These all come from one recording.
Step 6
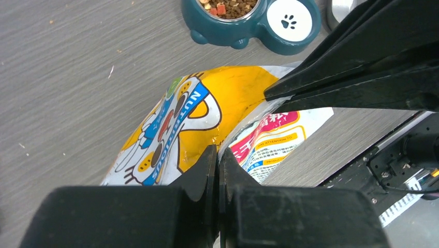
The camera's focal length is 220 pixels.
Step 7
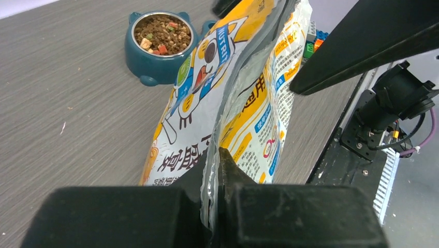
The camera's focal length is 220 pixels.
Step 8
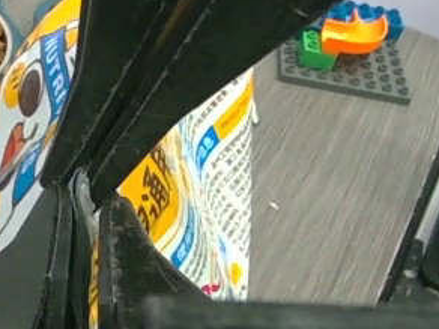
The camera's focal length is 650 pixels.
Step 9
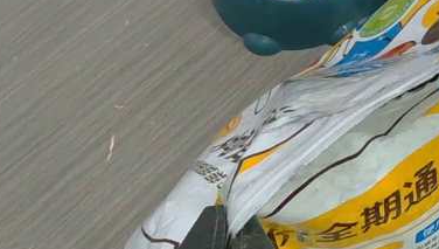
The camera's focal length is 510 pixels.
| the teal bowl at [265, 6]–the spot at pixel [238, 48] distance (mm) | 55 |
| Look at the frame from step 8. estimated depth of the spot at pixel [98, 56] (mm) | 115 |
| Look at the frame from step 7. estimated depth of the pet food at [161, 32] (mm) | 432 |
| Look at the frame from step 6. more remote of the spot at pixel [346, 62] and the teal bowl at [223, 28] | teal bowl at [223, 28] |
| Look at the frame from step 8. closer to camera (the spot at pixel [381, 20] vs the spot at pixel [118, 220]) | spot at pixel [118, 220] |
